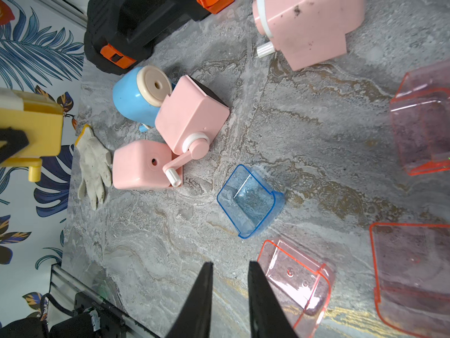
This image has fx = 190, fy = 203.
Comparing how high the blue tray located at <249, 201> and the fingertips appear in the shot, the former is higher.
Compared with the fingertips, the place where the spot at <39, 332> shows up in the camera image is lower.
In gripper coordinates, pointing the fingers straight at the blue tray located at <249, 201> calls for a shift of 0.7 inches to the right and 1.8 inches down.
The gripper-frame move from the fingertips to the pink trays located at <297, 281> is 2.4 inches to the right, 3.4 inches down and 2.1 inches forward.
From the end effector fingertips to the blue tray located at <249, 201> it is 5.0 inches.
